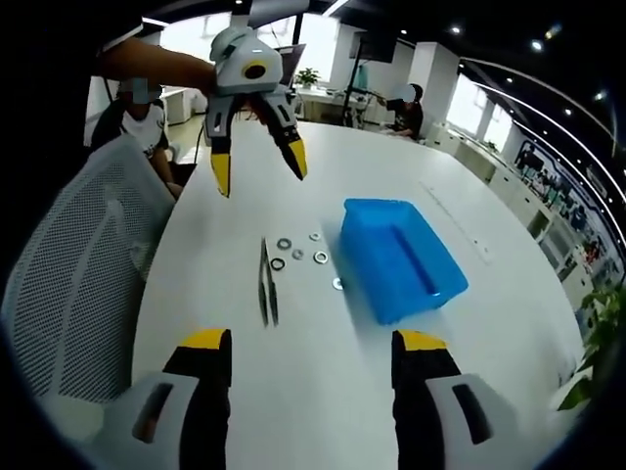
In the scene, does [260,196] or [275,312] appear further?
[260,196]

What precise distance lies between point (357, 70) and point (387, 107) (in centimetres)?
68.9

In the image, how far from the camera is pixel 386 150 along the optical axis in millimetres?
663

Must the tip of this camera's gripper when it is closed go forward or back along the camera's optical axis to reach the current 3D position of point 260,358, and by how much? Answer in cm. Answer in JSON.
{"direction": "forward", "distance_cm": 4.0}

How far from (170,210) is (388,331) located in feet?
1.236

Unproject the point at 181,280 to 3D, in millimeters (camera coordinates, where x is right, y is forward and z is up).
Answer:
(-157, 203, -49)

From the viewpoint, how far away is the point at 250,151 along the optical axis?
1.564 ft

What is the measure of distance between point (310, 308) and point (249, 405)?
12.0 centimetres

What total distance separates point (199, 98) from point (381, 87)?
3.891 m

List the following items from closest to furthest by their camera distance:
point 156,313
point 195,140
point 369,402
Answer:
point 369,402 < point 156,313 < point 195,140

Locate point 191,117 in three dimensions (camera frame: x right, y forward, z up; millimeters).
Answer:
(-2619, 3236, 2579)

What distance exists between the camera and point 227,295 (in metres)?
0.206

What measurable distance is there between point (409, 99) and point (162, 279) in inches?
99.58

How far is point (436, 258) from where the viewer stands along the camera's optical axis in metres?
0.251

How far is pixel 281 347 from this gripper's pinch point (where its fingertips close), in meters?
0.076

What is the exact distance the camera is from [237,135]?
560mm

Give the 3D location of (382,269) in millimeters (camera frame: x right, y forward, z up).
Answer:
(69, 203, -31)

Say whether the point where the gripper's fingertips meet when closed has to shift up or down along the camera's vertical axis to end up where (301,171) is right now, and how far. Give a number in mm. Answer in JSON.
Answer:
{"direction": "up", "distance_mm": 142}

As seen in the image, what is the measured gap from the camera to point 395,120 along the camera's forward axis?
2.004 m

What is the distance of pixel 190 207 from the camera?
296 mm

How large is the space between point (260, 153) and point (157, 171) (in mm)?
601

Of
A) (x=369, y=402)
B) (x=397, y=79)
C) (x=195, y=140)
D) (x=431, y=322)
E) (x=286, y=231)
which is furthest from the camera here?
(x=397, y=79)

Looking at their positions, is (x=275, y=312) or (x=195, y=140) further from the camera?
(x=195, y=140)

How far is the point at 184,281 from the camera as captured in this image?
20.4cm

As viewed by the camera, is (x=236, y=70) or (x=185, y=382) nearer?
(x=185, y=382)

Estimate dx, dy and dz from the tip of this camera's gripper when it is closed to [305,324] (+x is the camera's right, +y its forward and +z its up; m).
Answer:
(-0.014, 0.074, -0.026)

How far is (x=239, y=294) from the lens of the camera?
0.688 ft
